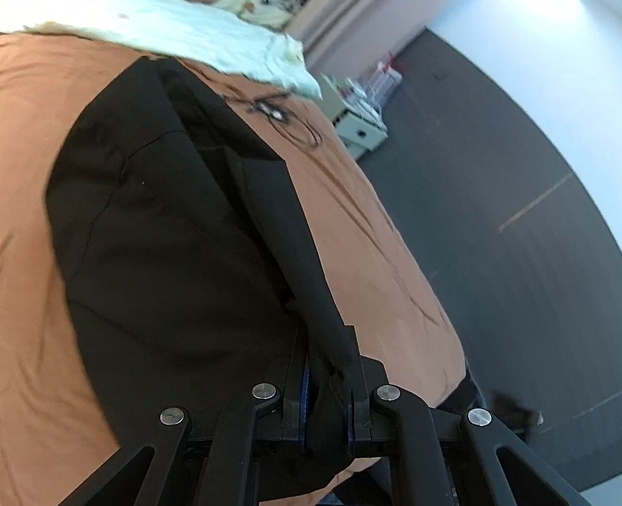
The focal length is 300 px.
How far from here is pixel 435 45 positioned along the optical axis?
1.411 meters

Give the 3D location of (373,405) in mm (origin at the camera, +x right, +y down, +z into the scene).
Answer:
(17, 43, 75)

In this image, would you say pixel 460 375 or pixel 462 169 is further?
pixel 462 169

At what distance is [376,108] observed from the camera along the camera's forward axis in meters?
1.638

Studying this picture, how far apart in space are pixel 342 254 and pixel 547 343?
1.303 metres

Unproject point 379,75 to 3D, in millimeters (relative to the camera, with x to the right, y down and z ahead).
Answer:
(400, -1061, 1523)

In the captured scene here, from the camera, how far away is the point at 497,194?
1.279 metres

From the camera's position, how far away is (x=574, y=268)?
101.1cm

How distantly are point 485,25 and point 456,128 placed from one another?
0.776m

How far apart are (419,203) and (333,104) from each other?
0.720 m

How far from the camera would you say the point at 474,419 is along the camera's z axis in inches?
2.39

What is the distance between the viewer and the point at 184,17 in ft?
2.384

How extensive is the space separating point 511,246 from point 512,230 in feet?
0.273

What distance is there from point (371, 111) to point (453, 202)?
715 millimetres

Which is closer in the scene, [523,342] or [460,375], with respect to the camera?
[460,375]

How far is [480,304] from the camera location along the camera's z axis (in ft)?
4.450

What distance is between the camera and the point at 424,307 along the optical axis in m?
0.722

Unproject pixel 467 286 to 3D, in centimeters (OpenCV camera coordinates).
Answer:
(81.8, 17.6, 140.6)

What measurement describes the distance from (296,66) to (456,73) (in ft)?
3.317

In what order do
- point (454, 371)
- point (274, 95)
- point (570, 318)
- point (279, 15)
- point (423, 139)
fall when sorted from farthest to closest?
point (423, 139), point (279, 15), point (570, 318), point (274, 95), point (454, 371)

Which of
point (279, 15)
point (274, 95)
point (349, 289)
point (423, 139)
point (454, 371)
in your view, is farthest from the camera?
point (423, 139)

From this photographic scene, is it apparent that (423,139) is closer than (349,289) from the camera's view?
No

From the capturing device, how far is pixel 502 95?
1.199 metres
